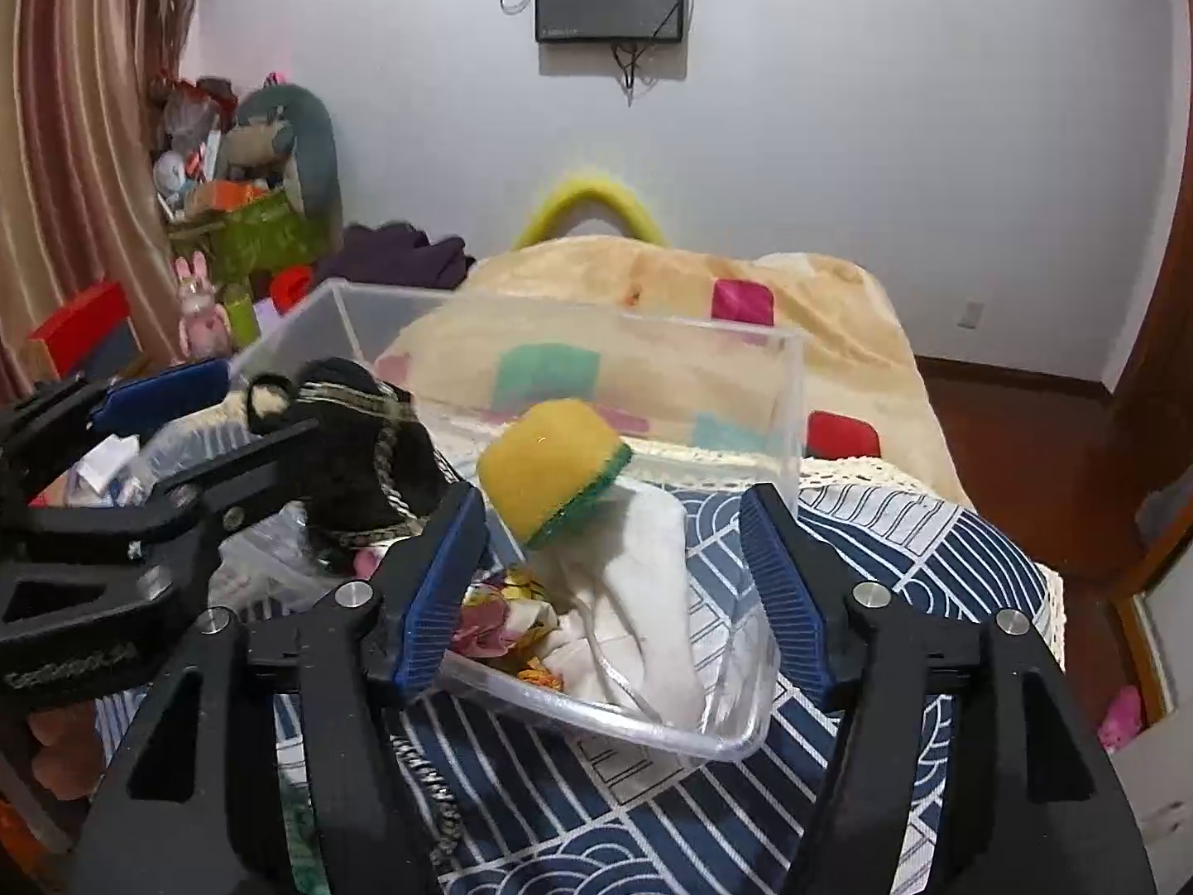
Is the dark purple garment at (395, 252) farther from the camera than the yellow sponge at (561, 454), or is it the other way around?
The dark purple garment is further.
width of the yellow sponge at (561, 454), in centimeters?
I'd put it at 4.7 centimeters.
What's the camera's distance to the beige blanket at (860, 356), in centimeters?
I'd estimate 62.5 centimeters.
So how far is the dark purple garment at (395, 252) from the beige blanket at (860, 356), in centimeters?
That's roughly 76.3 centimeters.
